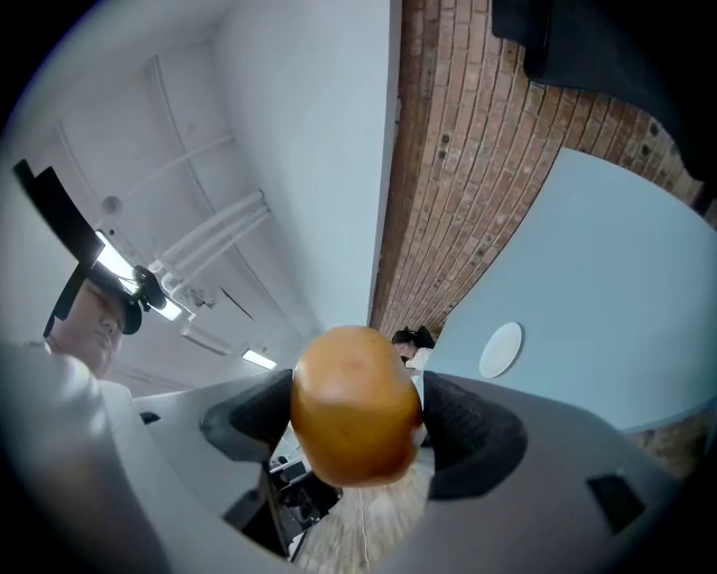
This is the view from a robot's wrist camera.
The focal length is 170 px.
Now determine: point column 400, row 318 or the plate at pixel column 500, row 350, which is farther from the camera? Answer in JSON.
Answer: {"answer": "point column 400, row 318"}
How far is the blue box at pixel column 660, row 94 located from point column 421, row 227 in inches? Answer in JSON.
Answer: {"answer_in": null}
